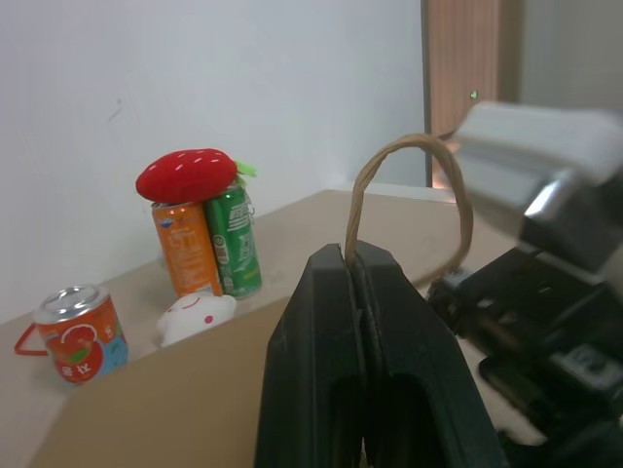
Is point (271, 266) nearer the camera than point (253, 258), or is it the reverse?
point (253, 258)
For point (164, 181) and point (310, 67), whose distance to the camera is larger?
point (310, 67)
please estimate depth for point (560, 344)
Roughly is fine.
12 cm
